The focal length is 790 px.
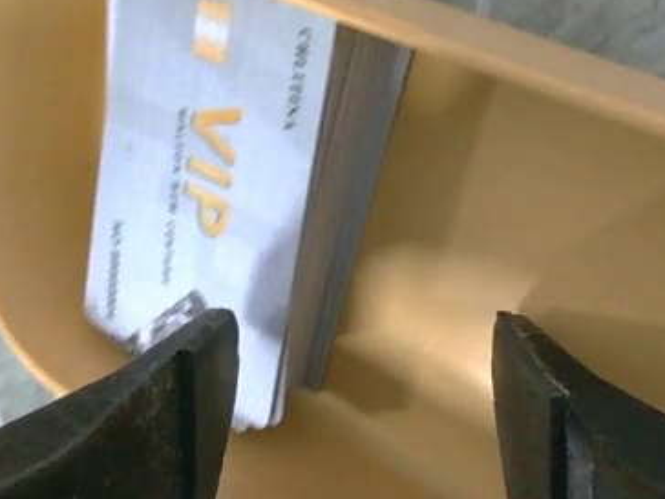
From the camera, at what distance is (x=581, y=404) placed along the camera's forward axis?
9.3cm

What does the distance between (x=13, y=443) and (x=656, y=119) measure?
0.080 meters

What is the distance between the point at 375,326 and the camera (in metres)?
0.179

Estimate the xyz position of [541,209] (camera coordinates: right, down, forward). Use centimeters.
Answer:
(4.0, -0.8, 14.8)

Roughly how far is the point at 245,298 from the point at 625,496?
10.3 centimetres

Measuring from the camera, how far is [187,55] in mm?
152

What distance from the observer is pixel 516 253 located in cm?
15.4

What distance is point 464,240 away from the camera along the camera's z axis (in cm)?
16.0

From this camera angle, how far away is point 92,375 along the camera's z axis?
18.5 centimetres

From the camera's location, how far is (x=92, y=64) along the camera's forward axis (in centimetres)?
19.2

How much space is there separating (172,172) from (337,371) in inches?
2.34

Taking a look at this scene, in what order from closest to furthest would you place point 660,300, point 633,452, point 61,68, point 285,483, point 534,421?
point 633,452, point 534,421, point 660,300, point 285,483, point 61,68

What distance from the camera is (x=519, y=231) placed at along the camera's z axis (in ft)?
0.499

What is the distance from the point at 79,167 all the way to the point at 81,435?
124 mm

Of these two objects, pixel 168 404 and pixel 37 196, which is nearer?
pixel 168 404

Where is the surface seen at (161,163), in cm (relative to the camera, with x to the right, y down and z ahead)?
(-3.4, -1.7, 16.4)

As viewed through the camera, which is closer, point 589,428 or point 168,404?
point 589,428

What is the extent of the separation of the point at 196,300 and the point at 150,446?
0.216 ft

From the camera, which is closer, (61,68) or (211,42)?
(211,42)

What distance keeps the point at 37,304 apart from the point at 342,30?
10.5 cm

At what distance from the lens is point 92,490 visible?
8.4cm

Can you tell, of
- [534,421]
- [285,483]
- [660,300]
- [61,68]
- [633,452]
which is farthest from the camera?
[61,68]

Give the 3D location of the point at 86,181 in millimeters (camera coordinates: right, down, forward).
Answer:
(-61, -17, 203)
